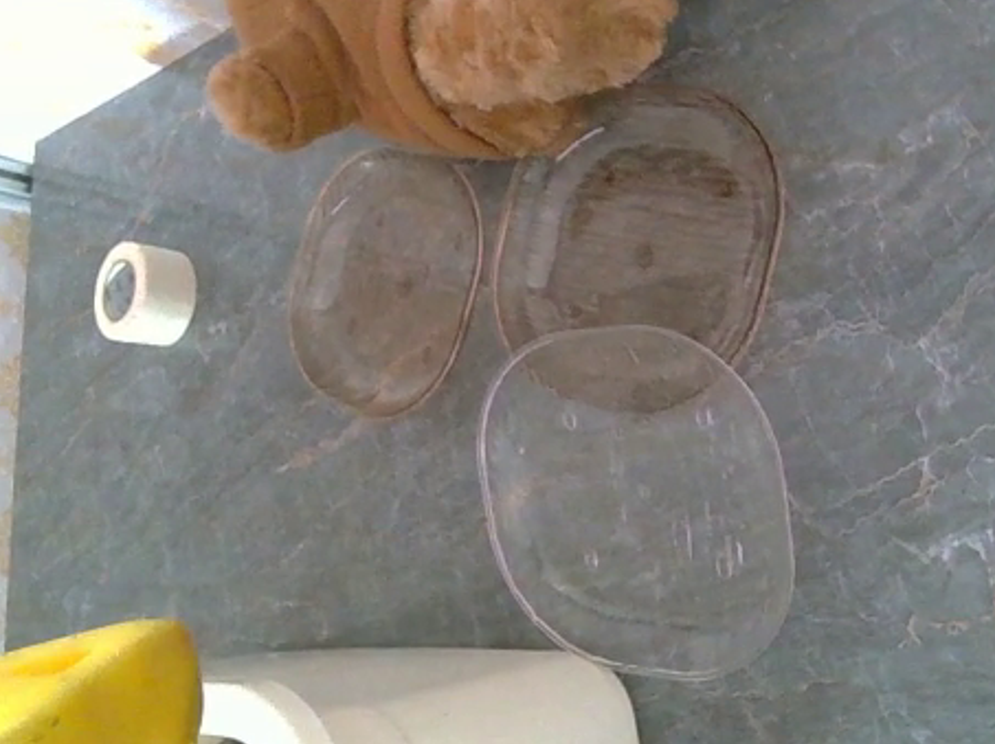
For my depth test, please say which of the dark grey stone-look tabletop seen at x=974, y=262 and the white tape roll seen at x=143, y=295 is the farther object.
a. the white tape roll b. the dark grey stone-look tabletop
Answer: a
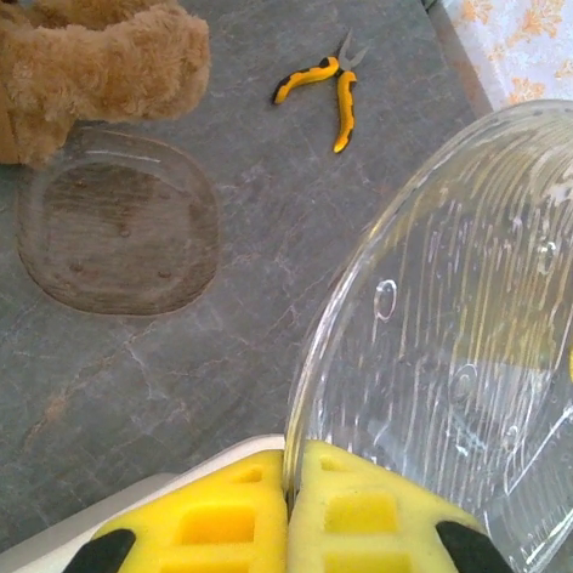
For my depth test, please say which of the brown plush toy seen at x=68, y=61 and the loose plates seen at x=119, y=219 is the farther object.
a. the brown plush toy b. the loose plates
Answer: b
